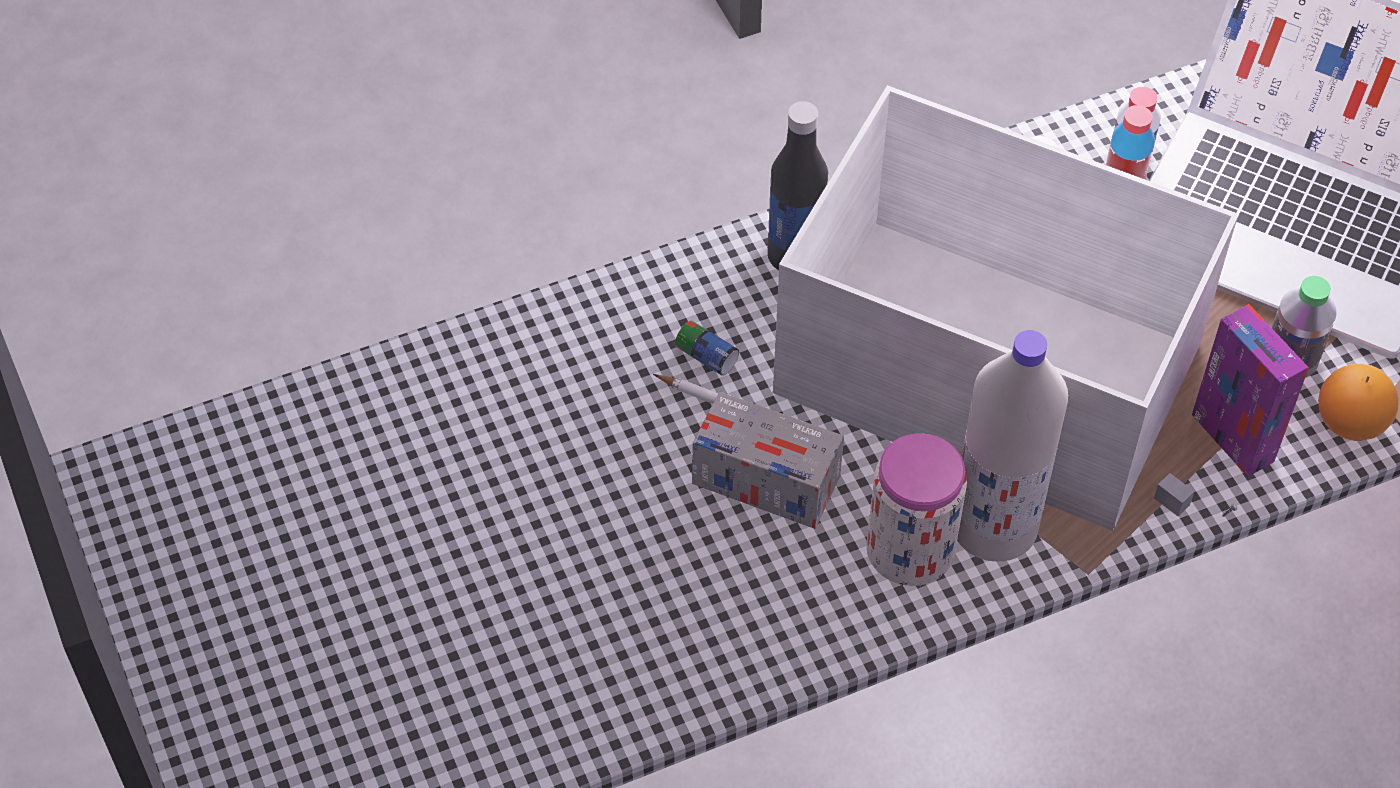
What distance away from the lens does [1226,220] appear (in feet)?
7.869

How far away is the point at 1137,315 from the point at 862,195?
321 millimetres

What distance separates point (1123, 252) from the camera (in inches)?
98.70

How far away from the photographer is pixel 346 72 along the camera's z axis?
4059 millimetres

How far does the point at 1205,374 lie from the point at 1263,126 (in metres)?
0.399

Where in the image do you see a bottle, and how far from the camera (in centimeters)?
(795, 180), 250.2 centimeters

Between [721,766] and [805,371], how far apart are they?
1.013 meters

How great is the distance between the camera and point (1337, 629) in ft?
11.347

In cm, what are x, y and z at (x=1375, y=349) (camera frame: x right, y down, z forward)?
(71.6, -4.7, 256.1)

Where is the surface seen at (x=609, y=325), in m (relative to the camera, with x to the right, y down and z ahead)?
(-0.097, -0.073, 2.584)

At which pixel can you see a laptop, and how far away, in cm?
(1303, 156), 270.7 cm

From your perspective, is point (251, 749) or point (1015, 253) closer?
point (251, 749)

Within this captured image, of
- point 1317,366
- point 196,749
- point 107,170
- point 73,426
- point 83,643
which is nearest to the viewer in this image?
point 83,643

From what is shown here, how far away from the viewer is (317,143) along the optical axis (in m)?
3.970

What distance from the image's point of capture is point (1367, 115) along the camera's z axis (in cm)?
266.4

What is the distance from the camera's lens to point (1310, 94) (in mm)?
2682

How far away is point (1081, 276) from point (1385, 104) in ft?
1.331

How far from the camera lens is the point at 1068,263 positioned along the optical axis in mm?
2561

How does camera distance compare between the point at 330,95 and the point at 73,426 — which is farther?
the point at 330,95
